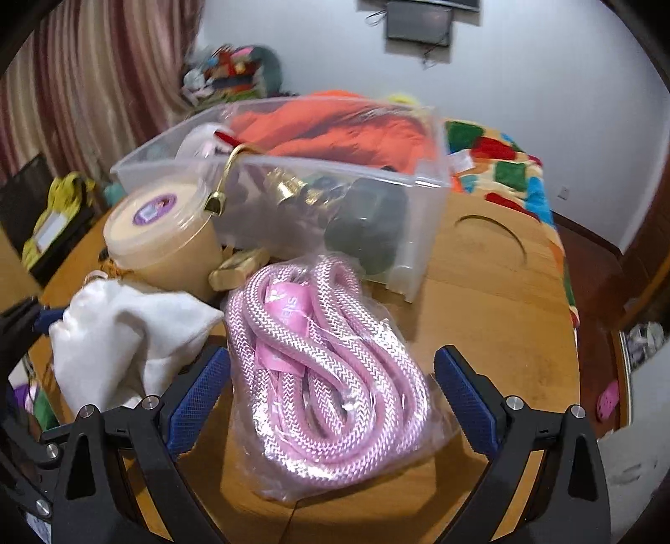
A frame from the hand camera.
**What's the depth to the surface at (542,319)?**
~13.3cm

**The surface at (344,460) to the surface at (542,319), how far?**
~15.8cm

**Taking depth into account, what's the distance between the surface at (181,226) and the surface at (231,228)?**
~5.9cm

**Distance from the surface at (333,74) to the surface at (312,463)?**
~191.5cm

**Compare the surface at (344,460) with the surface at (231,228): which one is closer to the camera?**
the surface at (344,460)

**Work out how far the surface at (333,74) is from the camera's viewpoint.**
~134.5cm

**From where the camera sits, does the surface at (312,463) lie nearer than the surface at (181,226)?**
yep

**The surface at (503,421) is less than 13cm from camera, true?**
yep

